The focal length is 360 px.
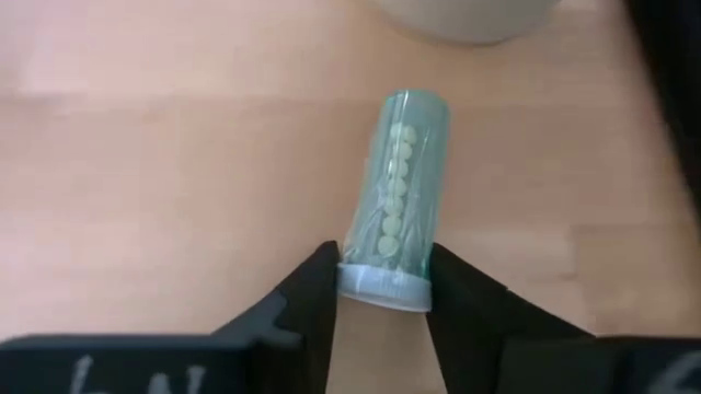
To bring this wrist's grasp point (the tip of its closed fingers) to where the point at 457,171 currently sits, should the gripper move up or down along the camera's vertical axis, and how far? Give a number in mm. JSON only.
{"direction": "up", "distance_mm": 27}

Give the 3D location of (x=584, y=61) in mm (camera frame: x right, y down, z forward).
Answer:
(89, -52, 133)

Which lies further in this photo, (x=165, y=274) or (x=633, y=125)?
(x=633, y=125)

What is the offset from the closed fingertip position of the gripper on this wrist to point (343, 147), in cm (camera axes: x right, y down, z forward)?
(-1.3, -3.5, 0.6)

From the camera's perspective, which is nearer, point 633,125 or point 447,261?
point 447,261

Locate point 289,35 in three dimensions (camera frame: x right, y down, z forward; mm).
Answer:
(-21, -57, 124)

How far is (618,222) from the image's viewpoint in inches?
4.62

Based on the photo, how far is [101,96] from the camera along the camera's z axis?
0.112 m

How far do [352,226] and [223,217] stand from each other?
38 mm

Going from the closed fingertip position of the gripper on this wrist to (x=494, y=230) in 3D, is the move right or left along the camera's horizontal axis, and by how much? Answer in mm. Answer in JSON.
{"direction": "right", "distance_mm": 36}

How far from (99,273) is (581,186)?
0.153 m

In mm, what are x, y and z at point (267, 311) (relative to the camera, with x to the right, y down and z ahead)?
(-15, 20, 63)

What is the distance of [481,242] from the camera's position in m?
0.111

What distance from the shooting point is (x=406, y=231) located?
0.096 metres

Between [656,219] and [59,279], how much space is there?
187 millimetres

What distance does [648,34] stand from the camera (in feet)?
0.453

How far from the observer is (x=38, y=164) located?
104 millimetres

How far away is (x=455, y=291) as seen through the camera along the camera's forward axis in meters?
0.077

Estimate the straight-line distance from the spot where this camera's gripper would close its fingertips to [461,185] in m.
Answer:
0.035

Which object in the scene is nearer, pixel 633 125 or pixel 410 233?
pixel 410 233

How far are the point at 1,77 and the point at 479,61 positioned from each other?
6.23 inches

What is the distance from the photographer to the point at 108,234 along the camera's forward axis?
0.101 meters

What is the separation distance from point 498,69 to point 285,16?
80 millimetres

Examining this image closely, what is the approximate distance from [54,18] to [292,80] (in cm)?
8.2

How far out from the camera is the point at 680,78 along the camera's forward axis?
0.131m
